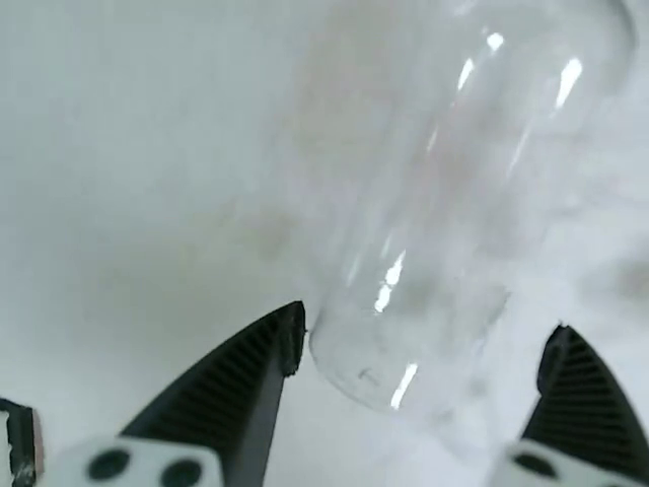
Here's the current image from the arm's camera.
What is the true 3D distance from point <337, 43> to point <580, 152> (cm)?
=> approximately 7.6 cm
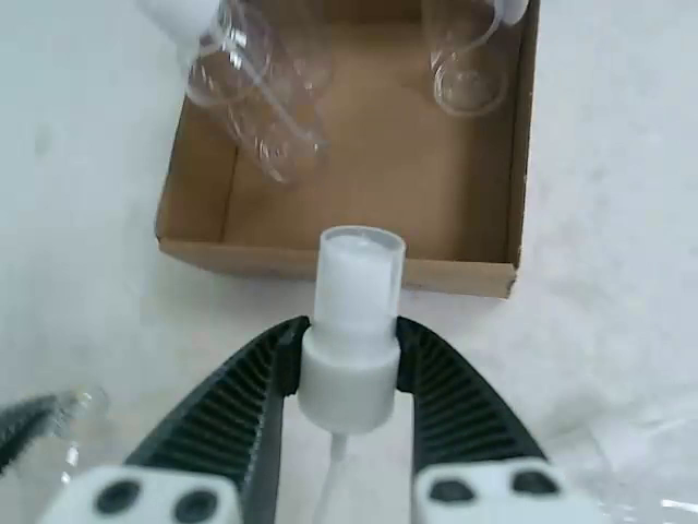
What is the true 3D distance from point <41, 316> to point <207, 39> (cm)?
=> approximately 18.9 cm
